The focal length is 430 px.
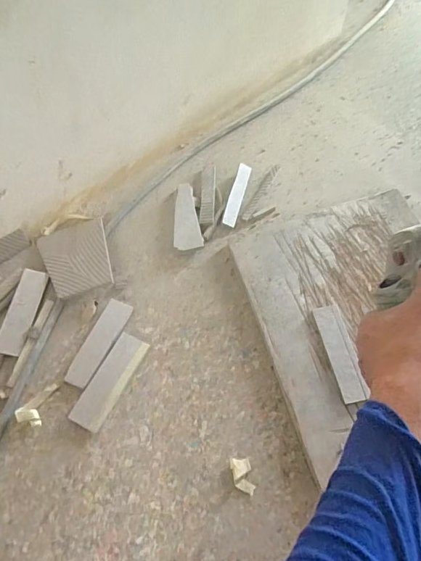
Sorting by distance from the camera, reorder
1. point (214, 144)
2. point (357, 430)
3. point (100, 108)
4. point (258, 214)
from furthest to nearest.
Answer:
point (214, 144), point (258, 214), point (100, 108), point (357, 430)

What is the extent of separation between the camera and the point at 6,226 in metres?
0.740

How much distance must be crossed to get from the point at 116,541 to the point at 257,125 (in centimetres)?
79.6

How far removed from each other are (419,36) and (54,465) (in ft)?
4.012

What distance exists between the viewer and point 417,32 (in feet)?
3.501

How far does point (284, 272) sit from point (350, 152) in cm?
33.0

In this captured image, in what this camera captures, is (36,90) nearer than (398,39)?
Yes

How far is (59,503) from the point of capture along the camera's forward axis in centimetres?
57.9

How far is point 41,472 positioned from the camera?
1.964 ft

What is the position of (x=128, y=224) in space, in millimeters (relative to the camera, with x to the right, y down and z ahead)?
(-153, -105, 803)

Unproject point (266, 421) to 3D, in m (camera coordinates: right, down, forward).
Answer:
(0.080, 0.203, 0.616)

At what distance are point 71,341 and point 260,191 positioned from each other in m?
0.440

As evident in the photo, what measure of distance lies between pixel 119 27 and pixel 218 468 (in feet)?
2.224

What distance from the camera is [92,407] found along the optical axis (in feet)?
2.079

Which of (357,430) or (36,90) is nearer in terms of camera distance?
(357,430)

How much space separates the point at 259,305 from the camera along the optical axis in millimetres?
683

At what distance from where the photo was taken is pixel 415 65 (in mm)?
1000

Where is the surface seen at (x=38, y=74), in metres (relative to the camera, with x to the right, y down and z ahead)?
(-0.246, -0.296, 0.615)

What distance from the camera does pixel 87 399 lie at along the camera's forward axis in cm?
64.0

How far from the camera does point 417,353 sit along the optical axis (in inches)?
13.49

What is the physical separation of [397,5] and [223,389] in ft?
3.625

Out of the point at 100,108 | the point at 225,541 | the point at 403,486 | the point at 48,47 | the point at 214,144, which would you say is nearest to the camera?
the point at 403,486

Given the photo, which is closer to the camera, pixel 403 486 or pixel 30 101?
pixel 403 486
